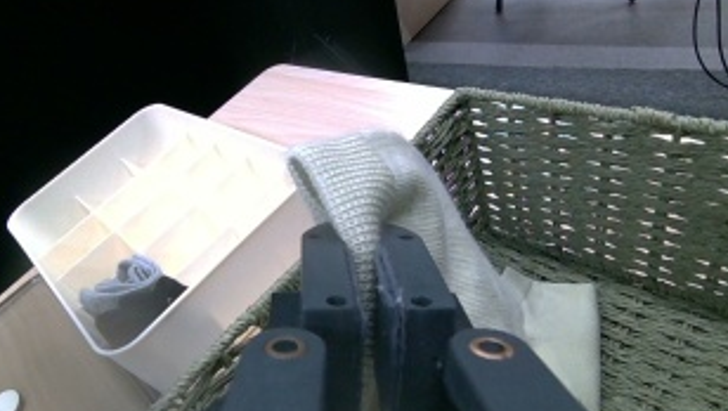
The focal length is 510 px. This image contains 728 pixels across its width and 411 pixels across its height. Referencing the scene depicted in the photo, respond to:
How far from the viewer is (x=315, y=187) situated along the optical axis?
0.123m

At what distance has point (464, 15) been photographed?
201.0 centimetres

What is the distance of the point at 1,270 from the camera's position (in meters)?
1.205

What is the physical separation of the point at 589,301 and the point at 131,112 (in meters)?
1.355

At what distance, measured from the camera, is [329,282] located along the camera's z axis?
8.7cm

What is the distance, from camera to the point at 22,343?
44.7cm

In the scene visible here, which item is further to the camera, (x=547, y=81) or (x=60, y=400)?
(x=547, y=81)

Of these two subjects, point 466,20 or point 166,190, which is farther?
point 466,20

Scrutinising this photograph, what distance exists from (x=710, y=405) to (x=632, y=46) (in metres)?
1.528

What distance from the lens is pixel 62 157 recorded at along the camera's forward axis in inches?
49.53

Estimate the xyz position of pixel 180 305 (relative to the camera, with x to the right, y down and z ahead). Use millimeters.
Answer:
(-117, 64, 313)

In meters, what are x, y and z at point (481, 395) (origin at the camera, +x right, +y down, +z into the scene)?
(0.014, 0.023, 0.063)

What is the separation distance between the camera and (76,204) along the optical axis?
51.3 centimetres

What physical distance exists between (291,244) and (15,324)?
32.5cm

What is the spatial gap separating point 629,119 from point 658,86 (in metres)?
1.334

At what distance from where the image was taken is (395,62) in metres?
1.517

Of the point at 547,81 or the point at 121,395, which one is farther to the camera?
the point at 547,81

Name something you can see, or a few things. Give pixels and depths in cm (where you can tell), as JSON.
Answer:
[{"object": "cream knitted sock", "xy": [400, 204], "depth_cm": 13.5}, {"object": "woven green basket", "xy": [686, 173], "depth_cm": 25.1}, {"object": "grey sock", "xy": [121, 279]}, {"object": "white divided box", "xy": [152, 218], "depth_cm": 46.6}]
